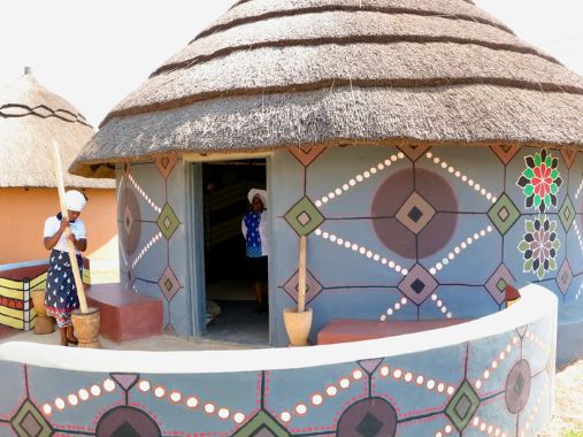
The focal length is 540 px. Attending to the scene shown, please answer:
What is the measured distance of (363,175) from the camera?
191 inches

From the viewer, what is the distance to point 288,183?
191 inches

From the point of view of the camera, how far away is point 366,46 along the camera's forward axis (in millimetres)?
5186

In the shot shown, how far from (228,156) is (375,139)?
4.95 feet

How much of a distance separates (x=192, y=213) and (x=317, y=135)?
5.41ft

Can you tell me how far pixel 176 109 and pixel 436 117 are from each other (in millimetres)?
2428

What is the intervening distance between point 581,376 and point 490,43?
337cm

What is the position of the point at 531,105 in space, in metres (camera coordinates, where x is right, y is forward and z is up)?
(2.15, 4.96, 1.02)

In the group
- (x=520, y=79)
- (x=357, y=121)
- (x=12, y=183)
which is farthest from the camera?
(x=12, y=183)

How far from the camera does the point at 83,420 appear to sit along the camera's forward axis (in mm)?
2441

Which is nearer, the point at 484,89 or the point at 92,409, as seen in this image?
the point at 92,409

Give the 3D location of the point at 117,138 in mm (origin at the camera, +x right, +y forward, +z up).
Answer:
(-1805, 5585, 830)

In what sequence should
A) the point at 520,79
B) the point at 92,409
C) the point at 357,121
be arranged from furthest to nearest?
the point at 520,79 → the point at 357,121 → the point at 92,409

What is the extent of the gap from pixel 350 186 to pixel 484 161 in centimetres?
128

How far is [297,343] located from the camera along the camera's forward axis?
15.4 ft

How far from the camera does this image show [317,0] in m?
5.98

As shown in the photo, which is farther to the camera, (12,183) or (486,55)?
(12,183)

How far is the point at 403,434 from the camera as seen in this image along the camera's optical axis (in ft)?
8.64

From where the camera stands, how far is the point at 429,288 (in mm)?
4940

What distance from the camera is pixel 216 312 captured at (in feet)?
20.7

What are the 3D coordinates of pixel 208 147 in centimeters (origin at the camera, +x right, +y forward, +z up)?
(-71, 461, 60)

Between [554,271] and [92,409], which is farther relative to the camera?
[554,271]

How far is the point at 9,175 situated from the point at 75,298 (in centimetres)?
811
